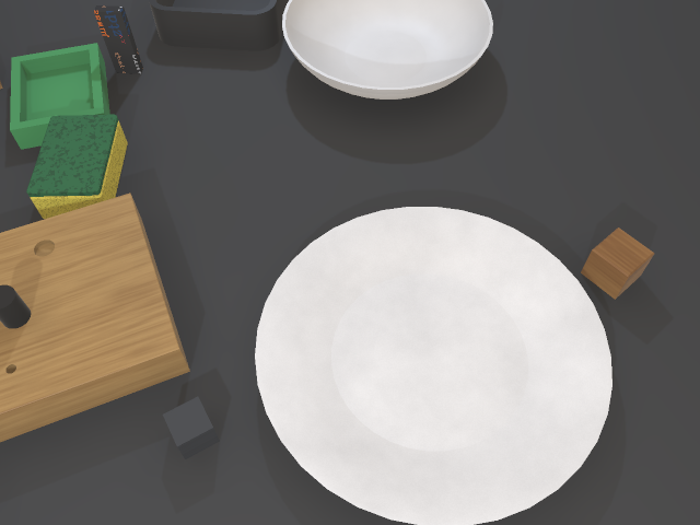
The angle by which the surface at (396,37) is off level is 0 deg.
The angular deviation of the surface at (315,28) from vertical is 53 deg.
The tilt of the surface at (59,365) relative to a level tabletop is 0 deg.
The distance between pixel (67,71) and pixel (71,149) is 5 inches.
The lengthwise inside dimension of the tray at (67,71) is 3 inches.
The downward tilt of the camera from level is 55 deg.
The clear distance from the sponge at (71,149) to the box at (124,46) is 4 inches.
